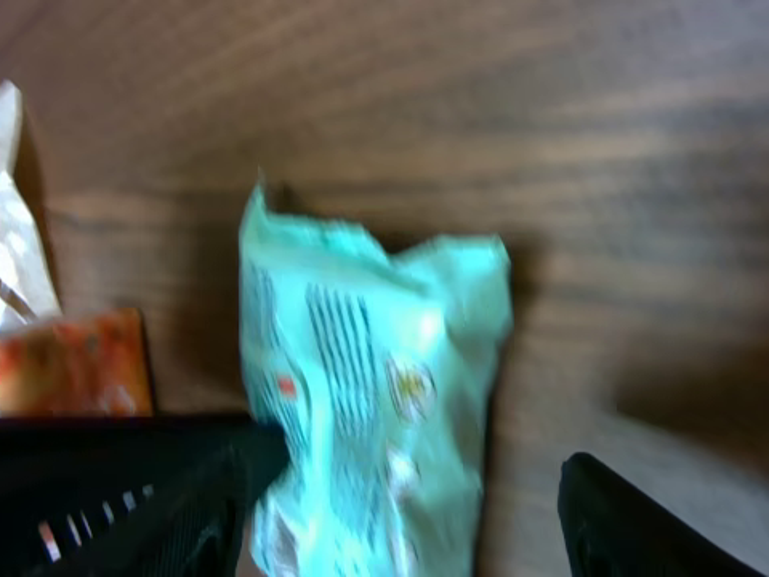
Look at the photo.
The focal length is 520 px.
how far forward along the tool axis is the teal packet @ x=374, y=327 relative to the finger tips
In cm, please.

1.8 cm

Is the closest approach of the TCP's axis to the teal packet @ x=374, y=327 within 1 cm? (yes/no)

no

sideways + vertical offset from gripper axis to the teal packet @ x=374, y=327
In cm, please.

0.7 cm left, 2.1 cm up

